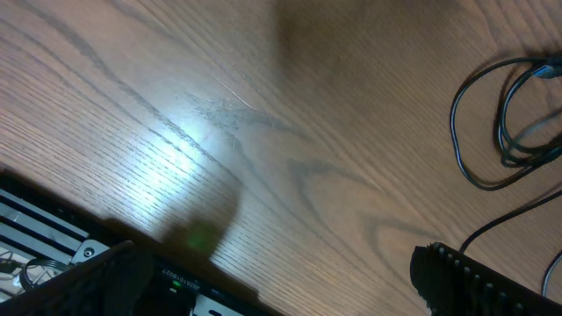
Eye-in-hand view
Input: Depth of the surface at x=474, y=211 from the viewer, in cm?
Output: 34 cm
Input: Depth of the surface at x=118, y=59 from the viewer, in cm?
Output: 25 cm
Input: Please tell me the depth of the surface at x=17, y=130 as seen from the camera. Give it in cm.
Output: 27 cm
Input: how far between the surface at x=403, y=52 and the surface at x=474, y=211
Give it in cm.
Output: 21 cm
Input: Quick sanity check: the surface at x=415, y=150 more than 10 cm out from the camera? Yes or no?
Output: yes
